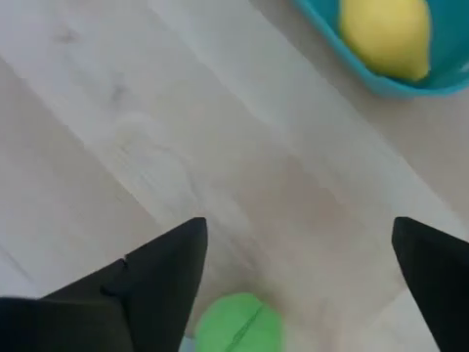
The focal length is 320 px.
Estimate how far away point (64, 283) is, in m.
0.210
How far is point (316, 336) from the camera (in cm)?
20.1
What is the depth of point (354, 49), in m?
0.156
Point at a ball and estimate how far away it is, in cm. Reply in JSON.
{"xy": [237, 323], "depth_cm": 17.7}
